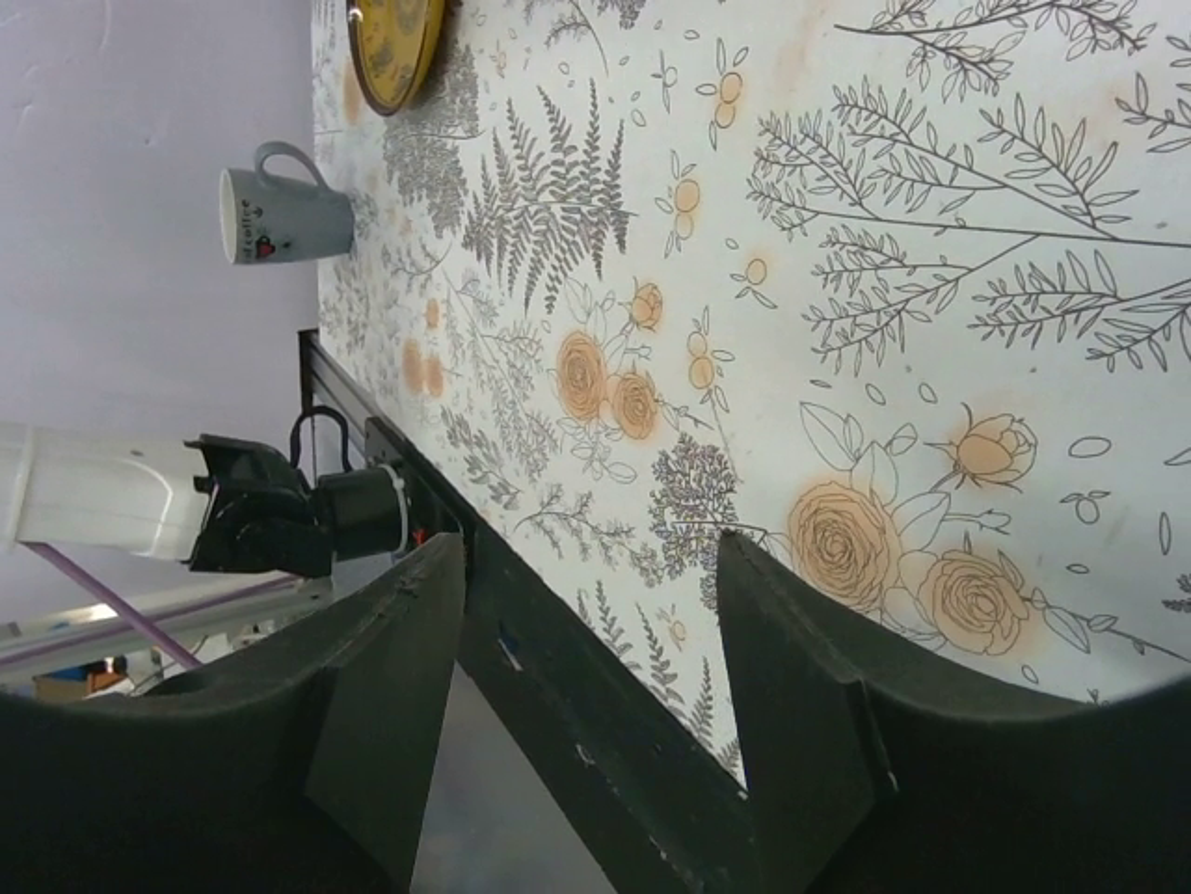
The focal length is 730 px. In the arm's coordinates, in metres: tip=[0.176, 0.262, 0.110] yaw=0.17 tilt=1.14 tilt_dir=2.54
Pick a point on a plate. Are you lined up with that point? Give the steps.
Plate: pixel (395, 32)
Where the gripper would land, going straight down: (887, 491)
Offset right in the picture: about -0.349 m
Offset up in the picture: about 0.218 m
Picture right, in the arm's axes = (cos(yaw), sin(yaw)) = (cos(0.17), sin(0.17)) = (0.986, 0.169)
Picture up, in the arm's axes = (-sin(yaw), cos(yaw)) = (-0.169, 0.986)
Move = offset right * picture right + offset up * picture up = -0.349 * (0.986, 0.169) + 0.218 * (-0.169, 0.986) = (-0.381, 0.156) m
New position = tip + move = (0.176, 0.262) + (-0.381, 0.156) = (-0.205, 0.418) m
Length of the move = sqrt((-0.381)^2 + 0.156^2) = 0.412 m
Lined up (within 0.02 m)? 0.412 >= 0.02, so no
